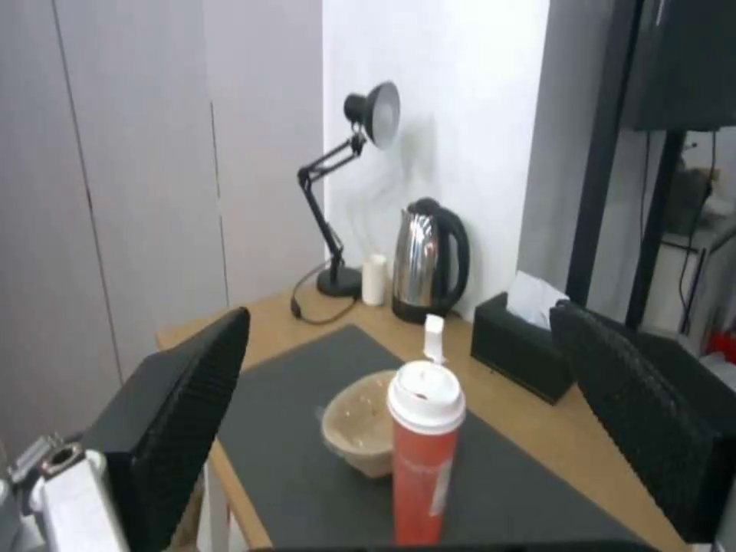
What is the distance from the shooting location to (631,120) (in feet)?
2.19

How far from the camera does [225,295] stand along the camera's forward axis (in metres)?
1.50

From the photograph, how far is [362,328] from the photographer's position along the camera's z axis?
964 millimetres

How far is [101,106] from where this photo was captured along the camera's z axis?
1178 mm

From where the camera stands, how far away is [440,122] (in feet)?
3.29

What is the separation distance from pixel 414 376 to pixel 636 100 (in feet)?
1.84

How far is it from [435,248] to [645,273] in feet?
2.70

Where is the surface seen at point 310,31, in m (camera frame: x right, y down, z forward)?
(-0.220, -0.687, 1.390)

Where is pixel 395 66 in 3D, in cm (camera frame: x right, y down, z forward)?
(7.9, -46.6, 110.4)

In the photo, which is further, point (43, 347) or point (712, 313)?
point (712, 313)

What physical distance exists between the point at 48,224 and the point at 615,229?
178.0 cm

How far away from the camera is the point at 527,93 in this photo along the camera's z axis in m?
0.80

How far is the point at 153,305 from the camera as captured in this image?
138.9 cm

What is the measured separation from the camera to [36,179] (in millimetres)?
1150

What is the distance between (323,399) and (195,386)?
668mm

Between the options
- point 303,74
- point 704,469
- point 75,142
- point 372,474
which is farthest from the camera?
point 303,74

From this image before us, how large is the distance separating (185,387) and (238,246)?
147.1 centimetres

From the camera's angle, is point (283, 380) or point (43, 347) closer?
point (283, 380)

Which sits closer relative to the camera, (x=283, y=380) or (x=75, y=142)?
(x=283, y=380)

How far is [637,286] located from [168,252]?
1668 mm

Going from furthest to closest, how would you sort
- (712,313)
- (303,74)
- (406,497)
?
1. (712,313)
2. (303,74)
3. (406,497)

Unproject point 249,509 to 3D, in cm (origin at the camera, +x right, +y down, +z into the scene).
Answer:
(-17.2, 25.4, 53.5)

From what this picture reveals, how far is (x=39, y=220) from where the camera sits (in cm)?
117.8
